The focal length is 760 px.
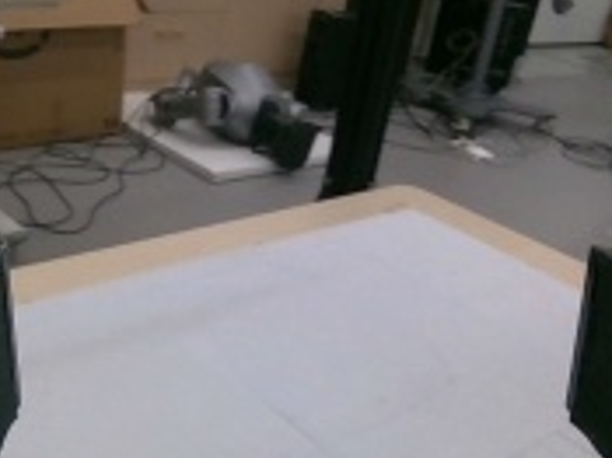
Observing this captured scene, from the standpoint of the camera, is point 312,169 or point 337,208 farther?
point 312,169

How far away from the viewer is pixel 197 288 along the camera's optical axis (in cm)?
53.2

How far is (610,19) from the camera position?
5.874 metres

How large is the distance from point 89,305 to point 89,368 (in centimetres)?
6.8

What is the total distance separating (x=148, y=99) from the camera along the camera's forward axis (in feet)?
9.748

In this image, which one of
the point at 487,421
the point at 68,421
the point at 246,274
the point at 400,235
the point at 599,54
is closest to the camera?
the point at 68,421

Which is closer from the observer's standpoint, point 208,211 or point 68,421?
point 68,421

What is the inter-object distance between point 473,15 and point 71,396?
4.008 m

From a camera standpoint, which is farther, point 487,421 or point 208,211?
point 208,211

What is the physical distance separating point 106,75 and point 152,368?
230.7 centimetres

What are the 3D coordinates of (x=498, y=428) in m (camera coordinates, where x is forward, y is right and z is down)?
(0.449, 0.109, 0.115)

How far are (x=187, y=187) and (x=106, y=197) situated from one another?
0.923 feet

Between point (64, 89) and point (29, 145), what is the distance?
222 mm

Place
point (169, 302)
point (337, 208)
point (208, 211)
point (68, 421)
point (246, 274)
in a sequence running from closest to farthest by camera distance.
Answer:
point (68, 421) → point (169, 302) → point (246, 274) → point (337, 208) → point (208, 211)

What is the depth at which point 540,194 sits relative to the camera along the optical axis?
9.598 ft

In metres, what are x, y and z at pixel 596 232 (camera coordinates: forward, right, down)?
(2.668, 0.963, 0.014)

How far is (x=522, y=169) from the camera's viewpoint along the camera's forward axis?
318.9 cm

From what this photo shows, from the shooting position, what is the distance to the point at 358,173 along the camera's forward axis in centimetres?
164.5

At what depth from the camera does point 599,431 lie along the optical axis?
0.329 feet

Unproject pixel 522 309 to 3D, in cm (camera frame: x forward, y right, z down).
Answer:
(59.5, 16.2, 6.1)

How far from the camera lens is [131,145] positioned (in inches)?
104.96

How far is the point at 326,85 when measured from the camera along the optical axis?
337.1cm

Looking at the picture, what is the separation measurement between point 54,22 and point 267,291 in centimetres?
205.5
